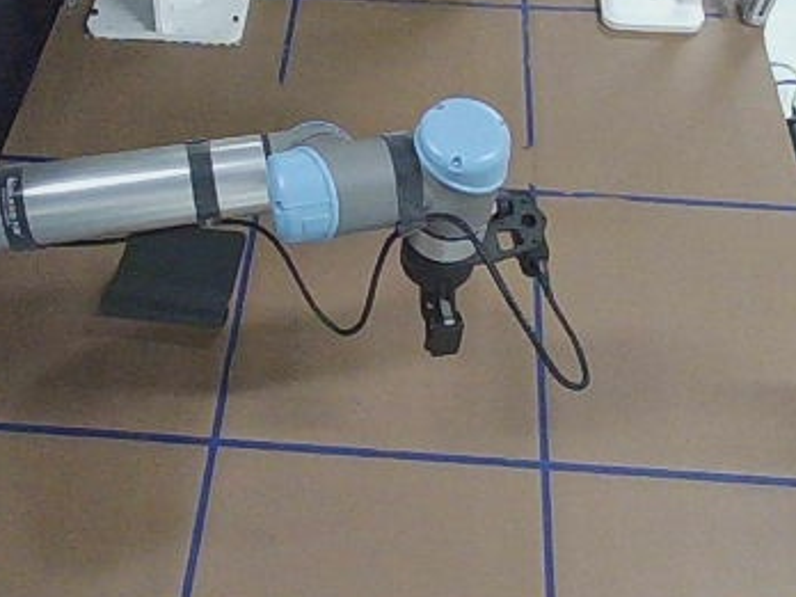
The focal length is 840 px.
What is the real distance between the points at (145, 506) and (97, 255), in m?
0.362
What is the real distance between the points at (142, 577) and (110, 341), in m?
0.300
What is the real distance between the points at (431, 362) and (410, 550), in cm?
23.1
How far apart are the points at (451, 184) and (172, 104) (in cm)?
79.1
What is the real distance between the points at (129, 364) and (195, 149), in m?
0.433
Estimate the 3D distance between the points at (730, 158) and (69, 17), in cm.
110.2
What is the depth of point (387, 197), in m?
0.660
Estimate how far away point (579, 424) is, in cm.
103.5
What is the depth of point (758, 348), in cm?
109.3
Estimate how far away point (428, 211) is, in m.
0.677
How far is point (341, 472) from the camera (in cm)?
100.3
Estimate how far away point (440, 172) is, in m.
0.655
